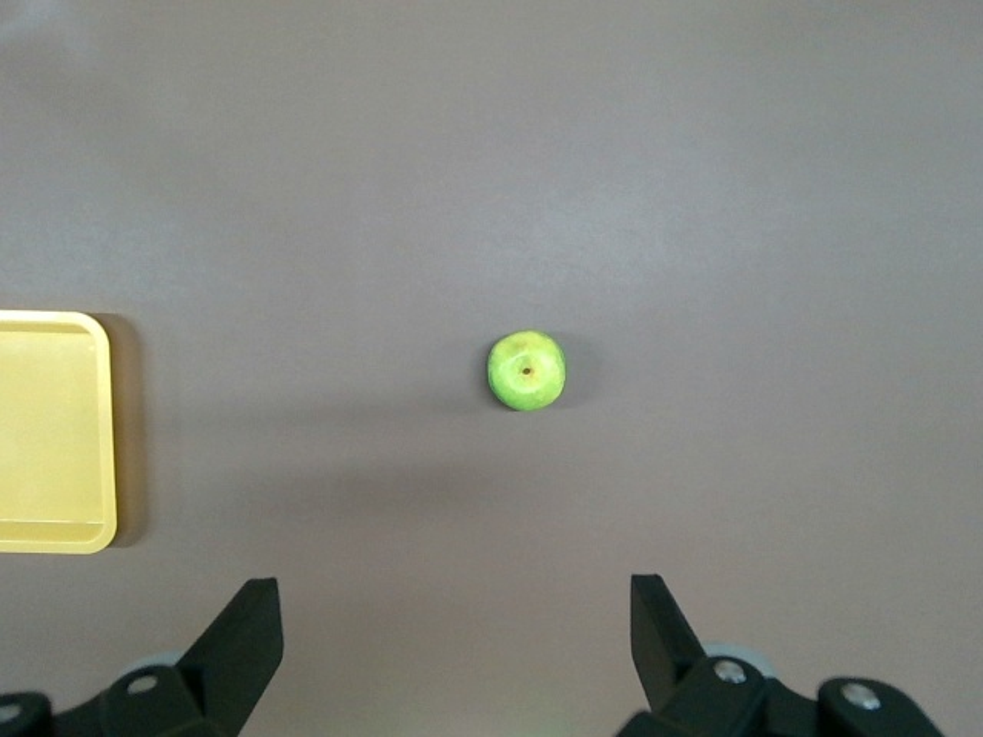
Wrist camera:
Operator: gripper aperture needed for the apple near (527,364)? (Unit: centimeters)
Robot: 7.5
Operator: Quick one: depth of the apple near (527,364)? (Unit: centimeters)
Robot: 57.9
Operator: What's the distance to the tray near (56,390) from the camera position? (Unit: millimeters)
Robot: 649
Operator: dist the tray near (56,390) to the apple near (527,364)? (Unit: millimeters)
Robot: 521
